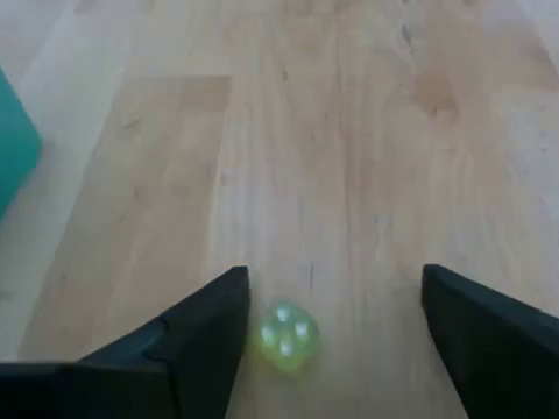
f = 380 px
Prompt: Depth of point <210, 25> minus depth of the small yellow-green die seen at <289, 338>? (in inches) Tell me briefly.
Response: Roughly 3.8 inches farther from the camera.

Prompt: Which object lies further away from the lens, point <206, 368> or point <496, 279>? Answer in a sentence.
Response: That would be point <496, 279>.

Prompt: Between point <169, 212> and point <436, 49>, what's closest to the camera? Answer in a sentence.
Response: Point <169, 212> is nearer.

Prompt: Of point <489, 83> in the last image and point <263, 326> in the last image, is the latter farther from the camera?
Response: No.

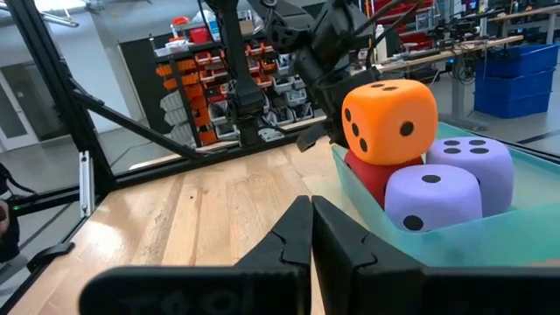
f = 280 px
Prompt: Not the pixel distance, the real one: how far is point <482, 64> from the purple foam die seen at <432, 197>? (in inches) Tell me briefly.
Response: Roughly 118.8 inches.

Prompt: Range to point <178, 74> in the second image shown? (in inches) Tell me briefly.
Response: Around 95.6 inches.

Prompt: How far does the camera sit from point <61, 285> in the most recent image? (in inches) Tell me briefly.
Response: Estimated at 14.8 inches.

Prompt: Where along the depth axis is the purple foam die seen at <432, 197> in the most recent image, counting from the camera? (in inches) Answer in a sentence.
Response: It's roughly 9.6 inches from the lens.

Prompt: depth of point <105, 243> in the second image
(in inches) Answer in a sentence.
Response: I'd say 17.9 inches.

